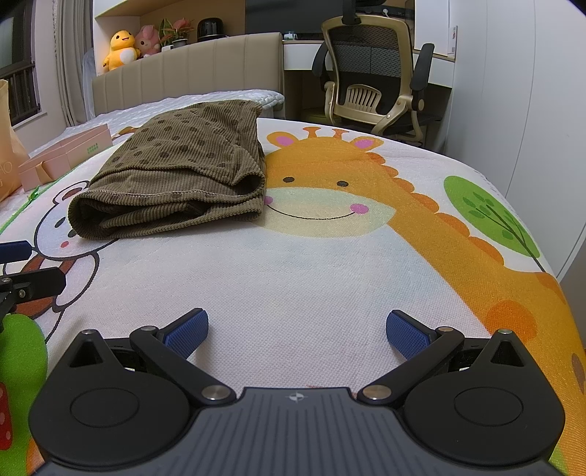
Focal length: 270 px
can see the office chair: Yes.
